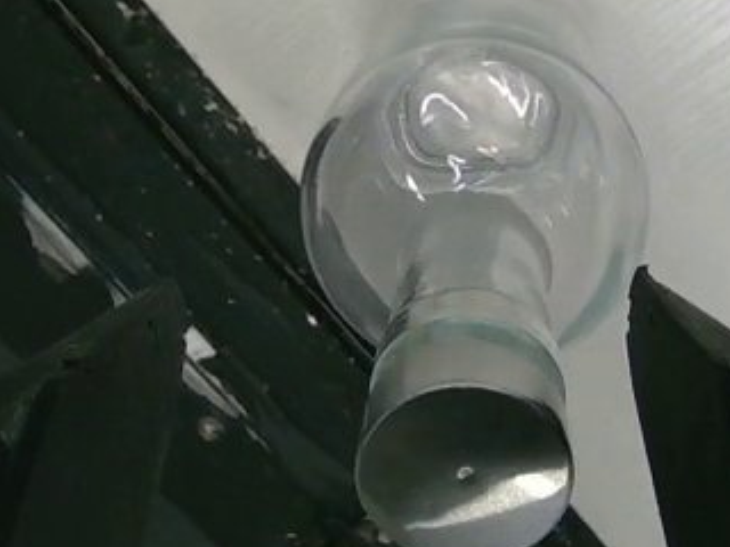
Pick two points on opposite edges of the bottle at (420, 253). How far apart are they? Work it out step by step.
Real span: about 8.2 cm
Endpoints: (304, 221), (611, 308)
Apparent span = sqrt((611 - 304)^2 + (308 - 221)^2) = 319 px
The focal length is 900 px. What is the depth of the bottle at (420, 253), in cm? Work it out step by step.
Distance = focal length * real span / apparent span = 900 * 8.2 / 319 = 23.1 cm
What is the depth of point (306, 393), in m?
0.410
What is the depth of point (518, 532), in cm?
14.0
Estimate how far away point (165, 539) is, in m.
0.440
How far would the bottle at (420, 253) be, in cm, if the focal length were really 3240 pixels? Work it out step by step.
Distance = focal length * real span / apparent span = 3240 * 8.2 / 319 = 83.3 cm
